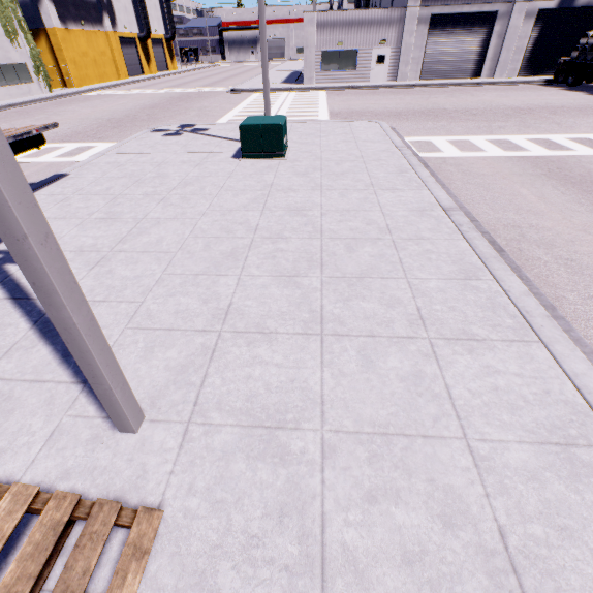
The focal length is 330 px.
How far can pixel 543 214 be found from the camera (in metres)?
7.25

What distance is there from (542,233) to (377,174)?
404 cm

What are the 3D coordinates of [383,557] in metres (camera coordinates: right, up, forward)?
(0.59, -1.77, 2.29)

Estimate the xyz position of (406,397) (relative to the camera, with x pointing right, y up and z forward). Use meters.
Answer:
(1.08, -0.99, 3.30)

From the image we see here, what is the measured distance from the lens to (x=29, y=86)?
2829 cm

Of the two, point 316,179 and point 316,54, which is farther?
point 316,54

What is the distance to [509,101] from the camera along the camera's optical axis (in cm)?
1981

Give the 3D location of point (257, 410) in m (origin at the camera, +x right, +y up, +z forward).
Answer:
(-0.38, -1.10, 3.19)

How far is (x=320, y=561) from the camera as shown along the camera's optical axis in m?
2.27

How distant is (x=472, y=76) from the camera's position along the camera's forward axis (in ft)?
94.4

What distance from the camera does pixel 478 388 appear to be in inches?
133

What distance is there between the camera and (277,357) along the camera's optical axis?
3724 millimetres

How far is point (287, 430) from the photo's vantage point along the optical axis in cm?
303

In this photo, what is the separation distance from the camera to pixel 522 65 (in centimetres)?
2816

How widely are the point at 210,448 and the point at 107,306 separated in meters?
2.76

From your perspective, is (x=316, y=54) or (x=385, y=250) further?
(x=316, y=54)

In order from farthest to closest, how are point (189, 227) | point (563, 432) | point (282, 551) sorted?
point (189, 227) → point (563, 432) → point (282, 551)

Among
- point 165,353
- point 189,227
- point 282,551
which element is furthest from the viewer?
point 189,227

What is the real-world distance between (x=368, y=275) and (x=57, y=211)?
23.2 feet

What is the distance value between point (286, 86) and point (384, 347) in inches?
1228

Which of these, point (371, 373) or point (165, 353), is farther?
point (165, 353)

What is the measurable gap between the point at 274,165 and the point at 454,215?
5341 mm

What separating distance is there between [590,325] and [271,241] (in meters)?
4.76
